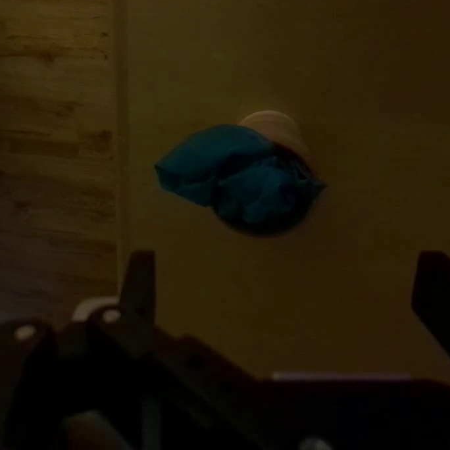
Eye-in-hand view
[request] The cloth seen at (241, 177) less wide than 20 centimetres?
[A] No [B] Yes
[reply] [B] Yes
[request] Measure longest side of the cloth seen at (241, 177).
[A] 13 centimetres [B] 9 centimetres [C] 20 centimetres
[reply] [A] 13 centimetres
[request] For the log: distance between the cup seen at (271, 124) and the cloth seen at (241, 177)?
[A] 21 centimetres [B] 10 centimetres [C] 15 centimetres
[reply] [B] 10 centimetres
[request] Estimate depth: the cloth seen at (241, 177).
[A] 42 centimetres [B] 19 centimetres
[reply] [A] 42 centimetres
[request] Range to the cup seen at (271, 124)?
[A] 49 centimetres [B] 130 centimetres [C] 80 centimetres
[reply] [A] 49 centimetres
